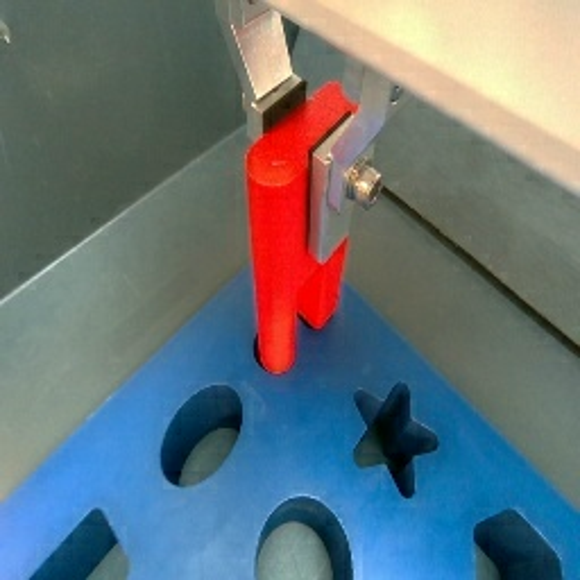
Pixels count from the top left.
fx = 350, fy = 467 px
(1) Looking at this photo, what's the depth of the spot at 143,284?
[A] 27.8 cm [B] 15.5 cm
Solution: A
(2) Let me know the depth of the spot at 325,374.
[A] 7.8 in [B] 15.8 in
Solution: A
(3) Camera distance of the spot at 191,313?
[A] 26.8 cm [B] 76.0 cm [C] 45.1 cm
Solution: A
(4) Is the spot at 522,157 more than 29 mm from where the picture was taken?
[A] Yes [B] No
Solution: A
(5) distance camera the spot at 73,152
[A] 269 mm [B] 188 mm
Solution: A
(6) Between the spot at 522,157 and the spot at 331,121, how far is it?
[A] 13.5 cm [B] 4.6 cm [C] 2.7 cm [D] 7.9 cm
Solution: D
